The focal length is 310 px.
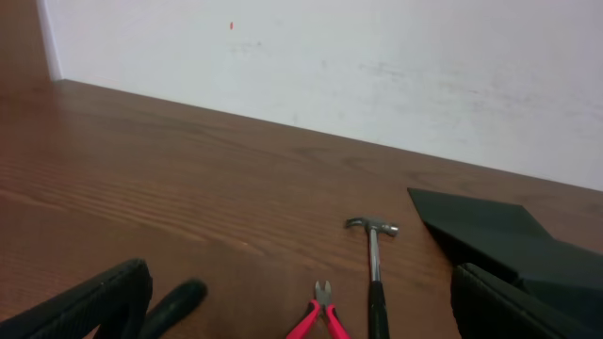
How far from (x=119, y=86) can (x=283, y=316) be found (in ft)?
1.983

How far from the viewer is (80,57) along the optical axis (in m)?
0.617

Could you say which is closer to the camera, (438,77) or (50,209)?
(50,209)

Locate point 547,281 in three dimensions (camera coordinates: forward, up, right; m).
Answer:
(0.246, -0.091, 0.199)

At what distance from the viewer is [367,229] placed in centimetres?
38.0

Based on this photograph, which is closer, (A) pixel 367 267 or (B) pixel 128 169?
(A) pixel 367 267

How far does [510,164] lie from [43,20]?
969 mm

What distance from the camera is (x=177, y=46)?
0.581 m

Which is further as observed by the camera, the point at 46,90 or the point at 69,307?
the point at 46,90

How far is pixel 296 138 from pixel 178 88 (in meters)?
0.269

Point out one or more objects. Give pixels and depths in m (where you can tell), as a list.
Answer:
- container (498,234)
- hammer (374,273): 0.320 m

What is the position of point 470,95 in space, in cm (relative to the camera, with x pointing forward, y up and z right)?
(55.5, 13.6, 30.5)

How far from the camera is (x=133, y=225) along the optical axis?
32.2 cm

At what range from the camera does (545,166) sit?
60.4 cm

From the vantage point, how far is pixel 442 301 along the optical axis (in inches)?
12.02

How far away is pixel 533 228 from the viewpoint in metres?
0.442

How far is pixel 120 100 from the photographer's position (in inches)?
23.23

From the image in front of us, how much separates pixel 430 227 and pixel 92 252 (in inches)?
15.06
